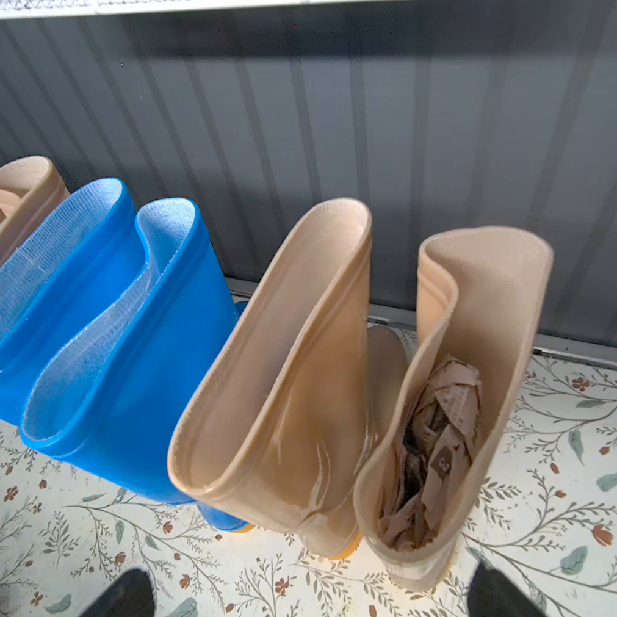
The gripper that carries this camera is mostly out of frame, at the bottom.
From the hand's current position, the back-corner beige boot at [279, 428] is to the left.
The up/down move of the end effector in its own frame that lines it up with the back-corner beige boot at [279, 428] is 0.023 m down.
